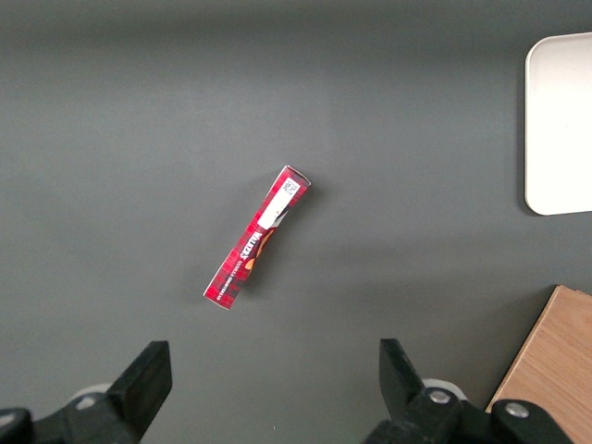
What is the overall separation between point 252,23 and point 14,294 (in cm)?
57.0

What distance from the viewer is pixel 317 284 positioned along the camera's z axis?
0.584 m

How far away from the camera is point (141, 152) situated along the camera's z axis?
1.793ft

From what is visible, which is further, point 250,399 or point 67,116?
point 250,399

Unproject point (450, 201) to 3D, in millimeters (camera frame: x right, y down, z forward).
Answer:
(239, -40, 563)

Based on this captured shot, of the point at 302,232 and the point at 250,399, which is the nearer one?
the point at 302,232

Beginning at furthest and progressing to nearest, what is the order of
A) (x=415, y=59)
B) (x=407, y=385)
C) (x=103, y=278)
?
(x=103, y=278)
(x=415, y=59)
(x=407, y=385)

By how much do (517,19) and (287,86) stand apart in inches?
13.79

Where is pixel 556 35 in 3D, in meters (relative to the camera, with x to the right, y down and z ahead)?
(0.379, -0.281, 0.527)

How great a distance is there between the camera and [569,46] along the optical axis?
52.8cm

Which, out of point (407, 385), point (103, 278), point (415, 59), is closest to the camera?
point (407, 385)

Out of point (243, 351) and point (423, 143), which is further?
point (243, 351)

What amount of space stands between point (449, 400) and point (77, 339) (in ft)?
2.177

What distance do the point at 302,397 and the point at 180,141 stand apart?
0.471 meters

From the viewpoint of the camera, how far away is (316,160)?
21.69 inches

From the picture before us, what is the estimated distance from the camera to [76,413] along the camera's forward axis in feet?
0.306

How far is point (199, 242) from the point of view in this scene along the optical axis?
0.571m

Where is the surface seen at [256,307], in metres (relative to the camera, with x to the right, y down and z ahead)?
(-0.069, 0.132, 0.589)

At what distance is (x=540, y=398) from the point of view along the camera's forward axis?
0.544 m

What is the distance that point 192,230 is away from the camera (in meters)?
0.567

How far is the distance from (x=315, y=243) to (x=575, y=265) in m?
0.431

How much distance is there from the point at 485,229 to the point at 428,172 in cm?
13.3

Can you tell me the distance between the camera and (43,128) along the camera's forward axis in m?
0.539
